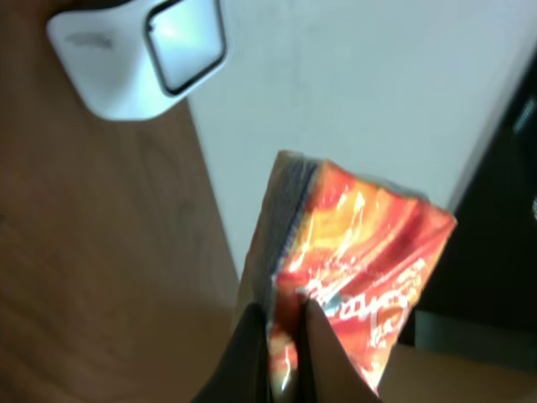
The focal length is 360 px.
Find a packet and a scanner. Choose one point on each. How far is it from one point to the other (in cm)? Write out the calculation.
Packet: at (364, 263), depth ≈ 9.5 cm
Scanner: at (140, 50), depth ≈ 25.9 cm
Difference across the image ≈ 17.2 cm
Depth difference = 25.9 - 9.5 = 16.4 cm
Distance = sqrt(difference across the image^2 + depth difference^2) = sqrt(17.2^2 + 16.4^2) = 23.8 cm
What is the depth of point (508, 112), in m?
0.388
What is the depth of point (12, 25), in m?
0.229
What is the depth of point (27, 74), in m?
0.244
